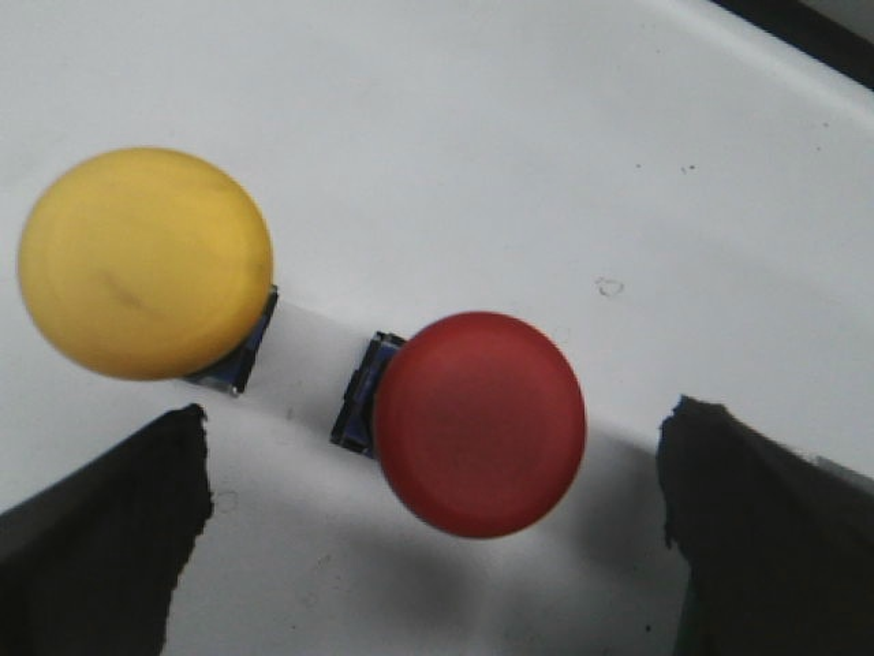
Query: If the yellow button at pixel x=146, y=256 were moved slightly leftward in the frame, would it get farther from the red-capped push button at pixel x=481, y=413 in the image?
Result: yes
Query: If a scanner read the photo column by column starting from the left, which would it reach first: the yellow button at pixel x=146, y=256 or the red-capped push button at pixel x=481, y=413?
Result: the yellow button
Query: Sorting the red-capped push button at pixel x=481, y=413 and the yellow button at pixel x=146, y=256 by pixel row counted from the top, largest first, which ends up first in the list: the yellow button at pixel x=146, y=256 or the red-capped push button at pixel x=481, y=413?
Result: the red-capped push button
